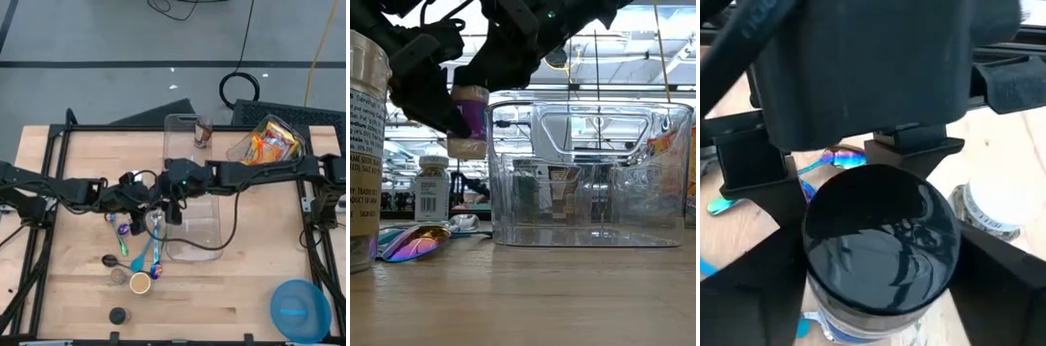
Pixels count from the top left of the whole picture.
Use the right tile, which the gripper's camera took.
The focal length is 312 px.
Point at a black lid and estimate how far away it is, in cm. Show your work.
Pixel: (821, 251)
Opposite edges: (810, 278), (953, 212)
Size in the image = sqrt((953 - 810)^2 + (278 - 212)^2) = 157 px
Physical size ≈ 4.3 cm
Depth = focal length * physical size / size in the image = 312 * 4.3 / 157 = 8.5 cm
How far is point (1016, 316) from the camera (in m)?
0.064
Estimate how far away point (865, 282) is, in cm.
7.7
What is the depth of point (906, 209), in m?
0.088
